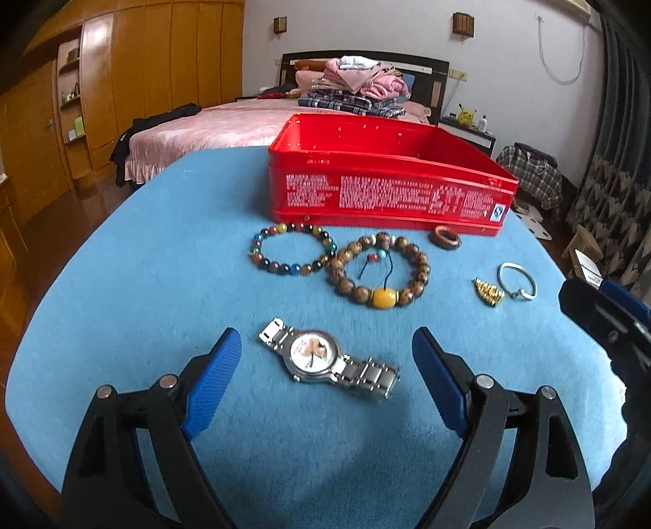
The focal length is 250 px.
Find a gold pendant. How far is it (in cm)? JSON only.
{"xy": [489, 292], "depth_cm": 16.1}
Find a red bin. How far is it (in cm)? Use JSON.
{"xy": [337, 169], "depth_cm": 18.3}
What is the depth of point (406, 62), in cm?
164.4
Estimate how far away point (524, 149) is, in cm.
137.8
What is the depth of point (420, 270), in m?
0.172
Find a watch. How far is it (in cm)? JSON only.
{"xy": [313, 355], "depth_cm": 12.2}
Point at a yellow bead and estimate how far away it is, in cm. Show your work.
Position in the image: (385, 298)
Endpoints: (372, 298), (397, 298)
Apparent span = 397 − 372 = 25 px
Actual span ≈ 1.6 cm
Depth = focal length × actual span ÷ apparent span = 250 × 1.6 ÷ 25 = 16.0 cm
